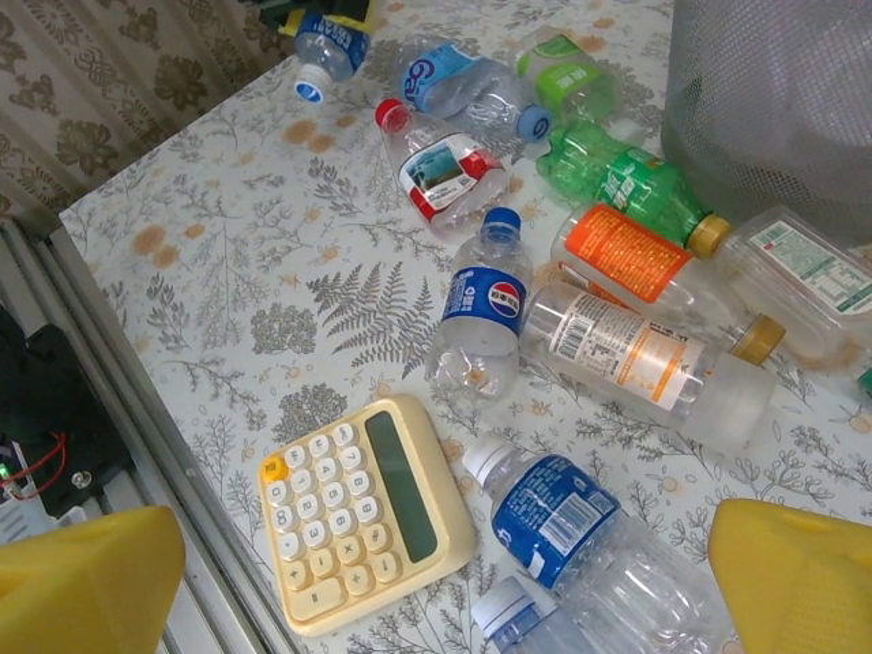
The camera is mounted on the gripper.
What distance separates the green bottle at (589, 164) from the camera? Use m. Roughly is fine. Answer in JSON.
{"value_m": 0.42}
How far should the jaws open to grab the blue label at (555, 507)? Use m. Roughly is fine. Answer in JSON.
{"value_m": 0.05}
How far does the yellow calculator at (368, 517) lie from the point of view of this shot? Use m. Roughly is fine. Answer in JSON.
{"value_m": 0.34}
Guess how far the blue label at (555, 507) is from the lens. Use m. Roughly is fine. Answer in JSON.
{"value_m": 0.28}
